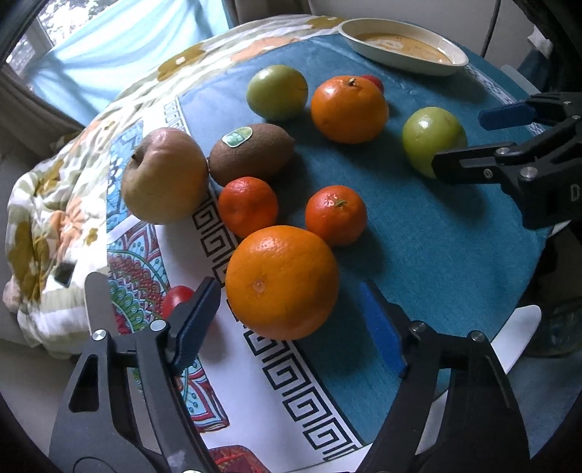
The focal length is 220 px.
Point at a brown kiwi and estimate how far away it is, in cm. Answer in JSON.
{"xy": [251, 153], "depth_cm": 14.0}
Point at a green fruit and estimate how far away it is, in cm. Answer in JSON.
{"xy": [277, 92], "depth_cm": 16.1}
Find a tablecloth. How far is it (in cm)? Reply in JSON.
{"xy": [455, 233], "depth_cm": 12.6}
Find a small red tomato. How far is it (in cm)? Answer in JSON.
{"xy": [175, 295], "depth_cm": 12.1}
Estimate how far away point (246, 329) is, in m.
0.13
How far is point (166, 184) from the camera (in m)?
0.12
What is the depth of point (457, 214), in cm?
13.1
